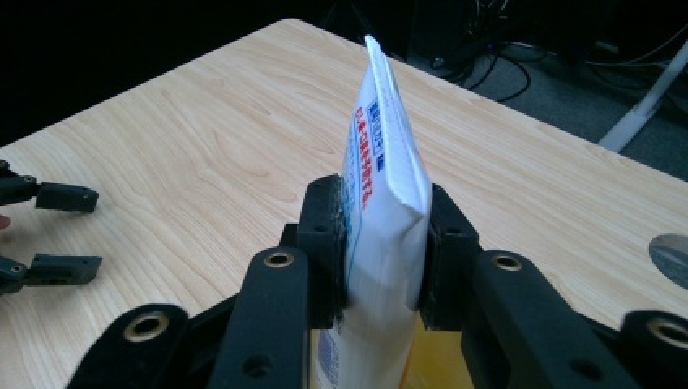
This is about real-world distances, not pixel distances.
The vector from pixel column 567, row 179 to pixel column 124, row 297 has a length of 0.371 m.
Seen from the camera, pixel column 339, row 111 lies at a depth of 0.386 m.
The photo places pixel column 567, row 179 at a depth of 0.306 m.
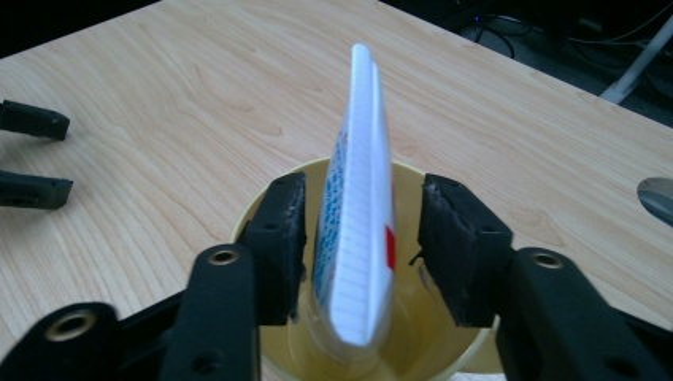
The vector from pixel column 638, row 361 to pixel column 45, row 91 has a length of 0.438 m.
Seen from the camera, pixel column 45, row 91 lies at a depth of 0.325 m.
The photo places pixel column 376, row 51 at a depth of 0.362 m.
